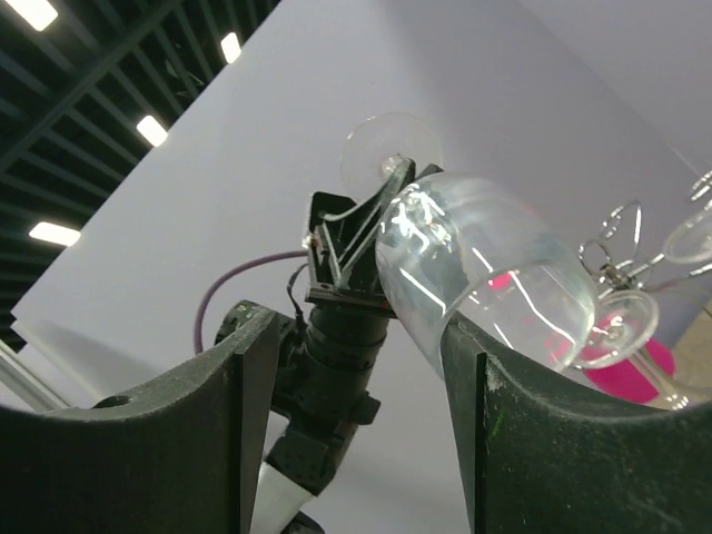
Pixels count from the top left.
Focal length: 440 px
How far does the camera sit from the dark slatted ceiling near (x=101, y=67)? Round it.
=> About 217cm.
closer to camera: the spot at pixel (x=176, y=411) or the spot at pixel (x=16, y=132)?
=> The spot at pixel (x=176, y=411).
depth from camera for the spot at pixel (x=201, y=217)
Round it.
=> About 77cm.
